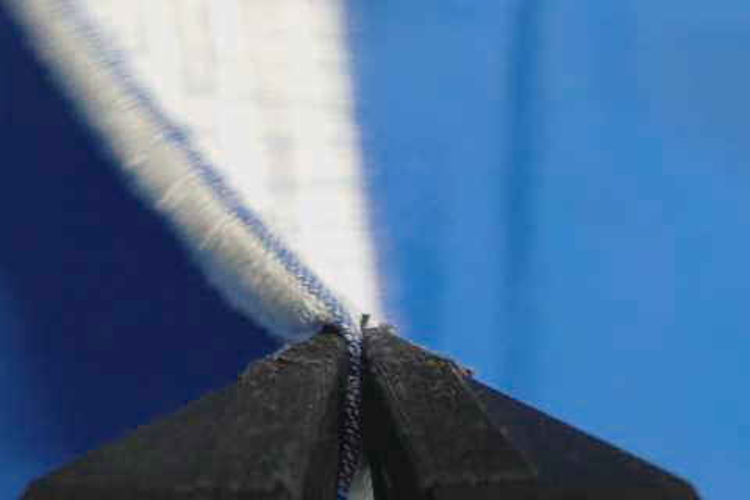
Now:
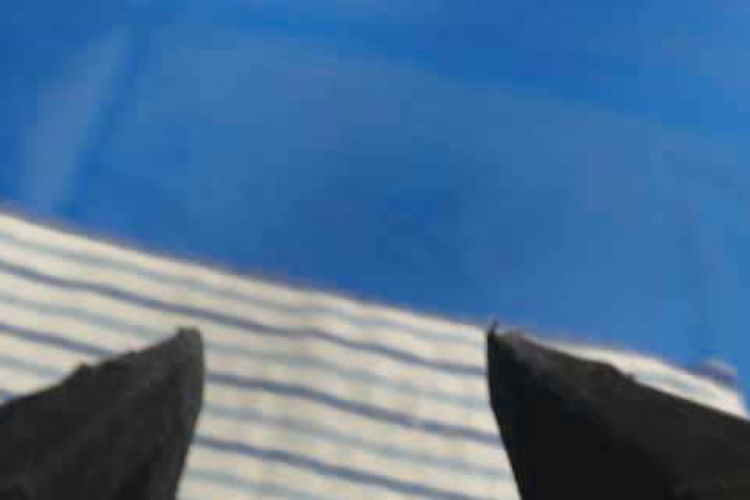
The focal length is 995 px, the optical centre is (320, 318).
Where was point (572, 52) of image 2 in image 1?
out of view
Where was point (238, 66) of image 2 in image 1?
out of view
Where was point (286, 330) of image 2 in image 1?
out of view
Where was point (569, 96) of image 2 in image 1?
out of view
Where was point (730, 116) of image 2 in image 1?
out of view
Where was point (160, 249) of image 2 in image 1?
out of view
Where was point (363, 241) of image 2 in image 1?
out of view
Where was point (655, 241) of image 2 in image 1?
out of view
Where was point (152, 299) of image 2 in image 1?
out of view
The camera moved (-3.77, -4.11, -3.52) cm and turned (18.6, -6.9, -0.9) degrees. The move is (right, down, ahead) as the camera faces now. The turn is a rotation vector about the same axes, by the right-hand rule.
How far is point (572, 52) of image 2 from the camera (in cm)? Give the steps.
In image 1: out of view, so can't triangulate
Depth by eye ~ 52.6 cm
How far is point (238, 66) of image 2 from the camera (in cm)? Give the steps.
In image 1: out of view, so can't triangulate
Depth by eye ~ 49.4 cm
